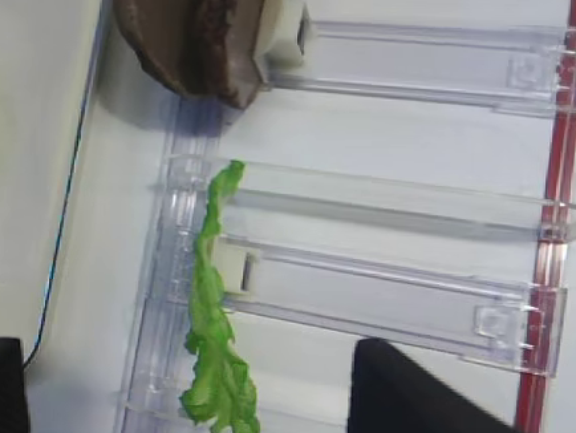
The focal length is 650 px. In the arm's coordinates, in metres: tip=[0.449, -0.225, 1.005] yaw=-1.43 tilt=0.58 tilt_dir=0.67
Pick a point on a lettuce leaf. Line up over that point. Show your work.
Lettuce leaf: at (216, 324)
Going straight down, the gripper lands at: (317, 337)
Error right in the image ≈ -0.020 m
Error up in the image ≈ 0.007 m
Image right, in the arm's axes = (cos(yaw), sin(yaw)) = (cos(-1.43), sin(-1.43)) = (0.140, -0.990)
Image up, in the arm's axes = (-sin(yaw), cos(yaw)) = (0.990, 0.140)
Move = error right · image right + error up · image up = -0.020 · (0.140, -0.990) + 0.007 · (0.990, 0.140) = (0.004, 0.021) m
Goal = tip + move = (0.449, -0.225) + (0.004, 0.021) = (0.453, -0.204) m
Length of the move = √(0.004² + 0.021²) = 0.021 m
Lined up before the move (within 0.02 m)? 0.021 ≥ 0.02, so no
